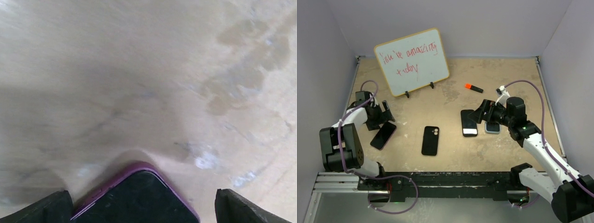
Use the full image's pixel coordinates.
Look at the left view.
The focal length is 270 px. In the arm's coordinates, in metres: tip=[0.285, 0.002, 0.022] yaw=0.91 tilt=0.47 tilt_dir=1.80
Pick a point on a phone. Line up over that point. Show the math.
Phone: pixel (133, 216)
Where the gripper would land: (140, 188)
Gap right in the picture: about -0.005 m
Gap up in the picture: about -0.019 m
Picture right, in the arm's axes = (cos(yaw), sin(yaw)) = (cos(0.91), sin(0.91)) = (0.614, 0.790)
Picture up, in the arm's axes = (-sin(yaw), cos(yaw)) = (-0.790, 0.614)
Move = gap right * picture right + gap up * picture up = -0.005 * (0.614, 0.790) + (-0.019) * (-0.790, 0.614) = (0.012, -0.016) m
New position = tip + move = (0.285, 0.002) + (0.012, -0.016) = (0.297, -0.014) m
Length of the move = sqrt(0.012^2 + (-0.016)^2) = 0.02000 m
Lined up before the move (within 0.02 m)? 0.02000 >= 0.02, so no
